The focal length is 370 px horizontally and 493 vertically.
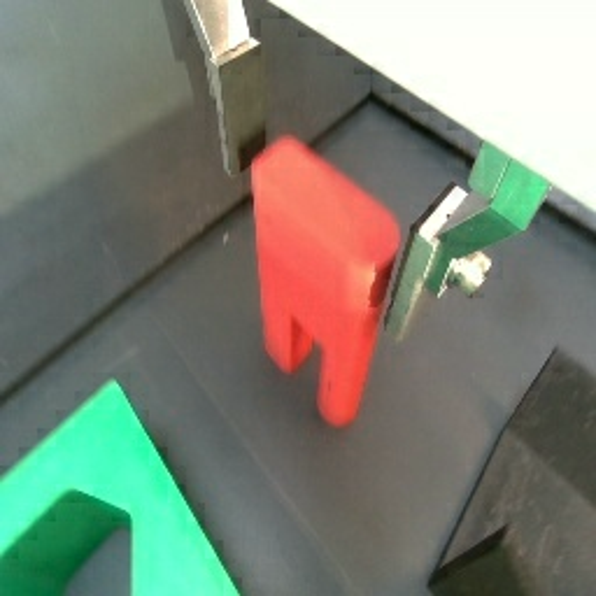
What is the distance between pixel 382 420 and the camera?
20.4 centimetres

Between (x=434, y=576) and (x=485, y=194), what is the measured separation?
0.137 meters

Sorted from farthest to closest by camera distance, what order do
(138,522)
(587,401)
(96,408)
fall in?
1. (587,401)
2. (96,408)
3. (138,522)

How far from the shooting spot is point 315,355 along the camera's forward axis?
22.3cm

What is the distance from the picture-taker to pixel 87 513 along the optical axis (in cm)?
15.4

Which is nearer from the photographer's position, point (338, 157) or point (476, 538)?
point (476, 538)

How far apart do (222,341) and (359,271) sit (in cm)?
12.5

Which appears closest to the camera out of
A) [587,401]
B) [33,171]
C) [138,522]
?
[138,522]

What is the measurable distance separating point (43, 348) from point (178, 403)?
8.4 cm

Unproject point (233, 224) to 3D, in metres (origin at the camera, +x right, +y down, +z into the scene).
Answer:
(-0.043, -0.043, 0.274)

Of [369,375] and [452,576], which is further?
[369,375]

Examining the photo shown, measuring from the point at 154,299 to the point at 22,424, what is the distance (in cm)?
9.0

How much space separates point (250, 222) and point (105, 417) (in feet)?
0.510

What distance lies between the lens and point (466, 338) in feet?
0.749

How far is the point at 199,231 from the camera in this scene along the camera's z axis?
0.850 feet

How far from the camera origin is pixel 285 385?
0.702ft

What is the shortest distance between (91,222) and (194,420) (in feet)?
0.368

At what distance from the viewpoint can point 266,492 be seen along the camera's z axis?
0.611ft

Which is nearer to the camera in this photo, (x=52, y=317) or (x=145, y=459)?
(x=145, y=459)

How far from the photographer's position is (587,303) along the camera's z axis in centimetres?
24.0

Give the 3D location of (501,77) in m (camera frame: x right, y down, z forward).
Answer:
(0.038, -0.030, 0.066)

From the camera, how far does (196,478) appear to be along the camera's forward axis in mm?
189

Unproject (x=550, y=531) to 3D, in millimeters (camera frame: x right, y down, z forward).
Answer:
(123, 82, 171)
